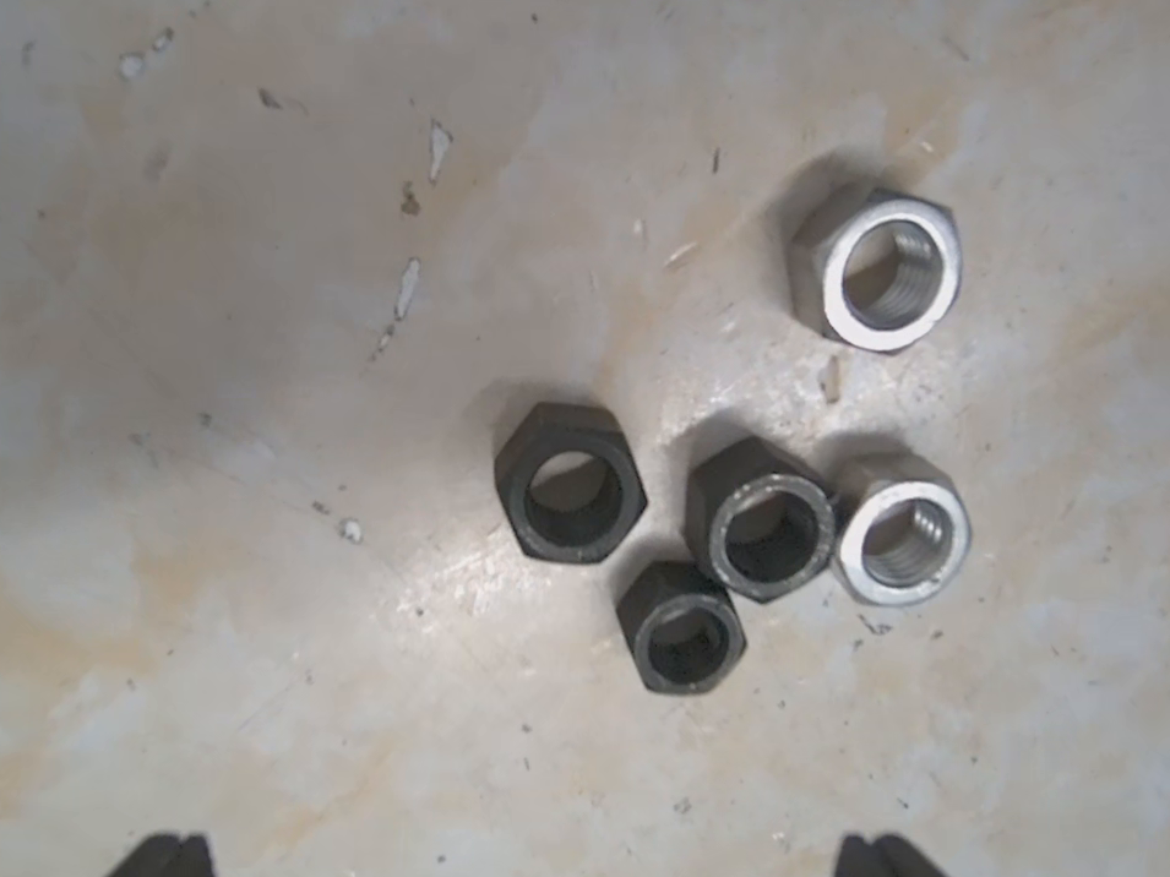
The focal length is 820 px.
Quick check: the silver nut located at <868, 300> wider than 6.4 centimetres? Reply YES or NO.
NO.

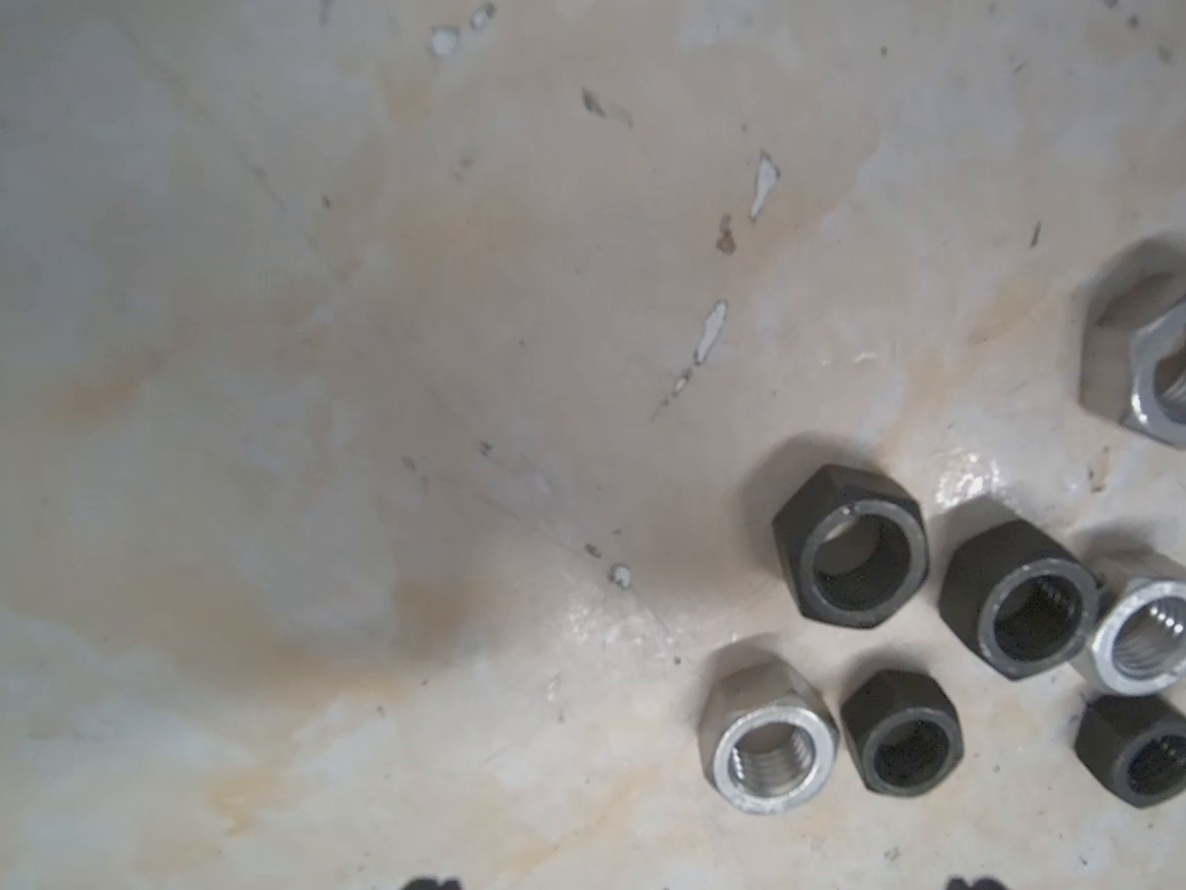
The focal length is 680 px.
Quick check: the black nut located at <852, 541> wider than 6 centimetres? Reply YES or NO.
NO.

